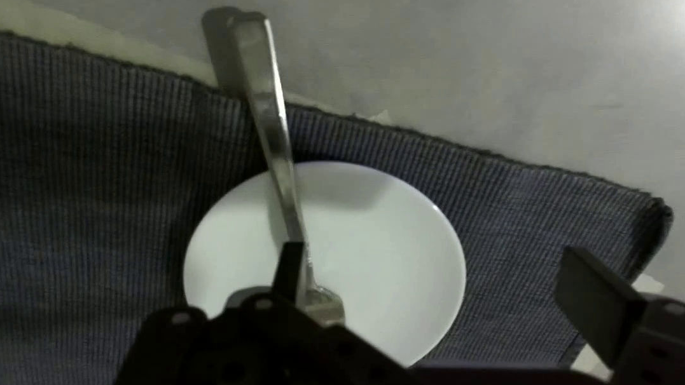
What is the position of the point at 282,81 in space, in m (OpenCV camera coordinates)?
(-0.026, -0.047, 0.202)

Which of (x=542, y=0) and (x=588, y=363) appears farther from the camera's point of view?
(x=588, y=363)

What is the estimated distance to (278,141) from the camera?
0.648ft

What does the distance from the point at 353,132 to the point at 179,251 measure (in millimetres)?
108

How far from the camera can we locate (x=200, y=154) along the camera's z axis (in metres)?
0.212

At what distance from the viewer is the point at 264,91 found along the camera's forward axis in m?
0.189

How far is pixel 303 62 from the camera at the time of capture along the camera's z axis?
199mm

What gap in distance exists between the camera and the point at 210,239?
0.736 ft

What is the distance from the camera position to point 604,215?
23.2 cm

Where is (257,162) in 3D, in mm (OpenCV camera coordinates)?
(-39, -13, 213)

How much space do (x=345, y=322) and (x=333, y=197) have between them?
0.074 metres

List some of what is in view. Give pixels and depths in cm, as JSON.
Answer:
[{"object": "fork", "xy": [274, 129], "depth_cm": 19.6}, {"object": "plate", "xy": [387, 250], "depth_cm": 23.0}, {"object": "mat", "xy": [69, 199], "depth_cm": 22.3}]

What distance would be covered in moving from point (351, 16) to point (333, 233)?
98 millimetres

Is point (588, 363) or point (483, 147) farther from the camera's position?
point (588, 363)

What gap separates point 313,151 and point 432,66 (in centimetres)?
6.4

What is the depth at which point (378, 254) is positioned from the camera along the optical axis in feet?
0.758

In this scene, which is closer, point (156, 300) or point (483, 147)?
point (483, 147)

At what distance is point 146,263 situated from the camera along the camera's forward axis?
0.239m
